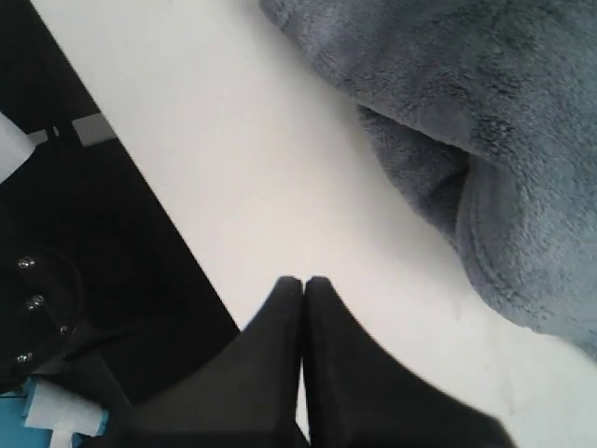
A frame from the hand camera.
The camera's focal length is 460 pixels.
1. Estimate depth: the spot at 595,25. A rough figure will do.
0.16m or so.
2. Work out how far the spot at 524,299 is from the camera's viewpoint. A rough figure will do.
Maybe 0.21m.
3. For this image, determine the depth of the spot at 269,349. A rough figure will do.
0.08m, roughly.
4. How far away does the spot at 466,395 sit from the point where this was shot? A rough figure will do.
Looks like 0.29m.
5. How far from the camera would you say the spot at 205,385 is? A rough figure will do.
0.07m from the camera.
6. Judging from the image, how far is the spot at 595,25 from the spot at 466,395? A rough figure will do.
Roughly 0.22m in a straight line.
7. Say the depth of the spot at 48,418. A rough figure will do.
Around 0.38m.
